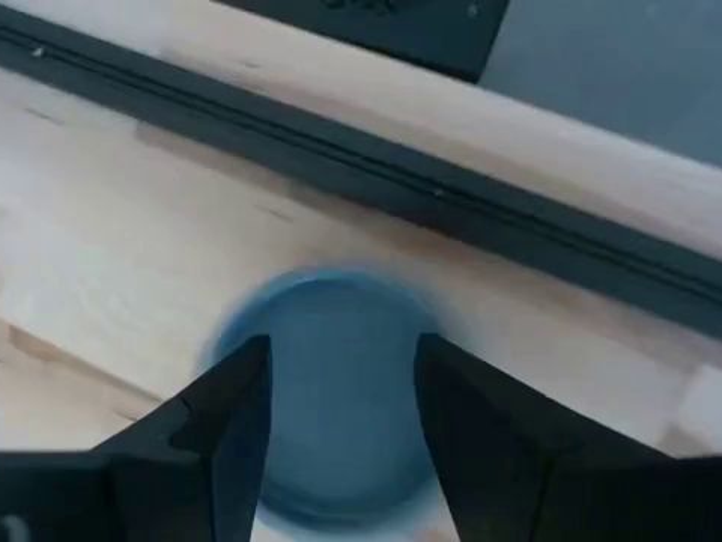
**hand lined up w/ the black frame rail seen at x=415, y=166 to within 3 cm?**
No.

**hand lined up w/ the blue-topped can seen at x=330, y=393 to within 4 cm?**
Yes.

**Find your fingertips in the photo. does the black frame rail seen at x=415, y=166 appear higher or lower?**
Higher.

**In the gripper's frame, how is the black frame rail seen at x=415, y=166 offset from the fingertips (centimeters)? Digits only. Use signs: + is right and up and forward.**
[2.6, 3.4, 5.7]

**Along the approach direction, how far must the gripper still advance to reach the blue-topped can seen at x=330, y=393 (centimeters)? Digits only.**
1.0

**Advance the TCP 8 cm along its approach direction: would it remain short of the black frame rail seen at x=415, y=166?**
No.

